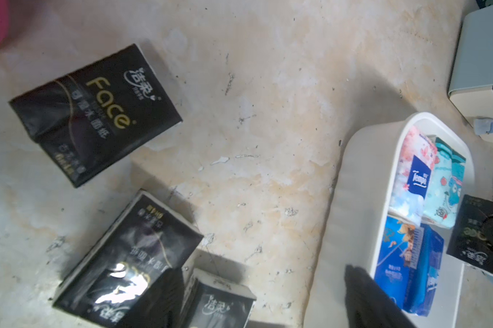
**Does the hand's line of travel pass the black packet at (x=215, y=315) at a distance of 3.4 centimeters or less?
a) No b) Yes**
a

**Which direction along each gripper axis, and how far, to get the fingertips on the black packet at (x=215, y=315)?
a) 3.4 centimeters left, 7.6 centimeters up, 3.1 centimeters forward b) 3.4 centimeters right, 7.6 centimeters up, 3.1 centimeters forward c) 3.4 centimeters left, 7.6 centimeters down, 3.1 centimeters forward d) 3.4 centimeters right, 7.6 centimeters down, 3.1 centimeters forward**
c

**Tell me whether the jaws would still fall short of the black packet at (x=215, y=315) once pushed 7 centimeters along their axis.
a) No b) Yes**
a

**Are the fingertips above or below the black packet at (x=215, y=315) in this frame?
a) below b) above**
b

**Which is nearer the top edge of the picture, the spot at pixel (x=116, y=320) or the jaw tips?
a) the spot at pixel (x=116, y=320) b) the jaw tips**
b

